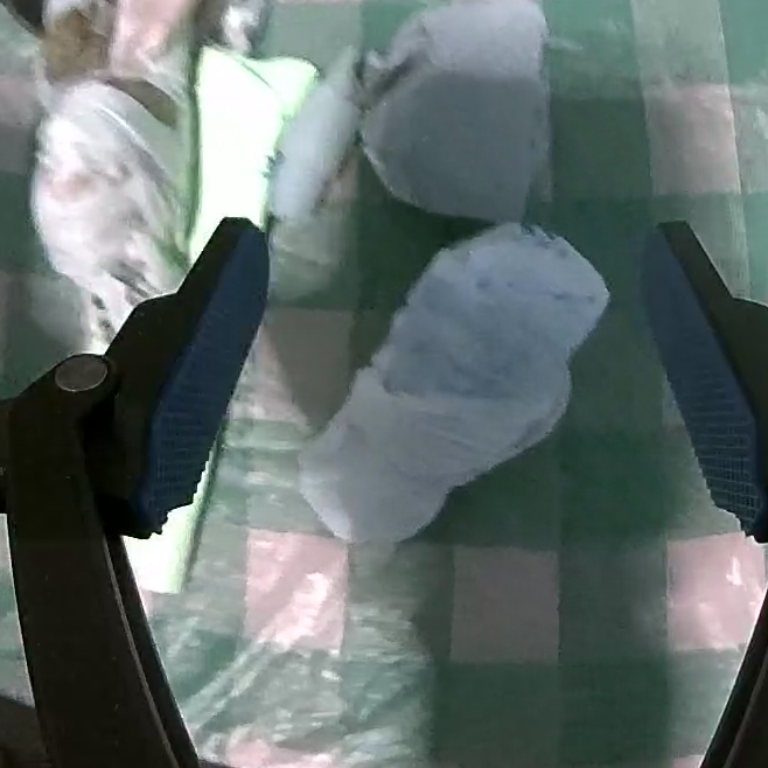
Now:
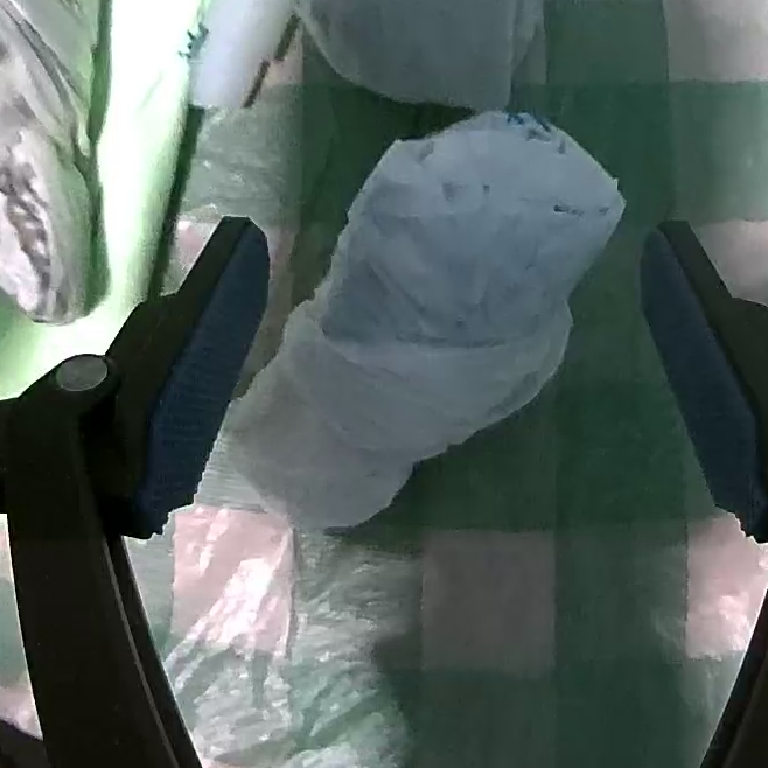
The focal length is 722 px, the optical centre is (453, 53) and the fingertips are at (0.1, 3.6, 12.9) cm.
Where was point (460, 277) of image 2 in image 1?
[488, 346]
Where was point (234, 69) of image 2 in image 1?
[305, 186]
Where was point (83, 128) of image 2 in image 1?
[180, 230]
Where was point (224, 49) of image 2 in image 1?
[297, 170]
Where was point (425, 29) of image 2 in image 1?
[459, 159]
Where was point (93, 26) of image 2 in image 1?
[188, 147]
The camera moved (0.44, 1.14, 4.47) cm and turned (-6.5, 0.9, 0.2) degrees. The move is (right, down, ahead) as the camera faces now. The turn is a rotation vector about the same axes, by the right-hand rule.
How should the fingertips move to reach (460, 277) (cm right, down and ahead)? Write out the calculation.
In image 1: (488, 346)
Lens distortion: too large to triangulate
Estimated depth ≈ 10.4 cm
Right of the camera = (x − centre x) × depth / focal length = (460 − 453) × 10.4 / 722 = 0.1 cm
Down from the camera = (y − centre y) × depth / focal length = (277 − 53) × 10.4 / 722 = 3.2 cm
From the fingertips = (right, down, depth) − fingertips = (0.1, 3.2, 10.4) − (0.1, 3.6, 12.9) = (0.0, -0.4, -2.5) cm
Between the fingers? yes
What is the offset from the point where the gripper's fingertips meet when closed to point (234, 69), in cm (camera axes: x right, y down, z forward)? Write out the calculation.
In image 1: (305, 186)
Lens distortion: small
Corrected for the turn = (305, 186) rotated by (6.5, -0.9, -0.2) degrees = (296, 104)
Parallax in x = 296 − 234 = 62 px
Pixels from centre = 296 − 453 = -157 px
Depth = (focal length × move right − pixels from centre × move ahead) / parallax = (722 × 0.44 − (-157) × 4.47) / 62 = (317.68 − (-701.79)) / 62 = 1019.47 / 62 = 16.4 cm
Right of the camera ≈ -5.2 cm
Down from the camera ≈ 0.4 cm
From the fingertips = (right, down, depth) − fingertips = (-5.2, 0.4, 16.4) − (0.1, 3.6, 12.9) = (-5.3, -3.2, 3.5) cm
Between the fingers? no
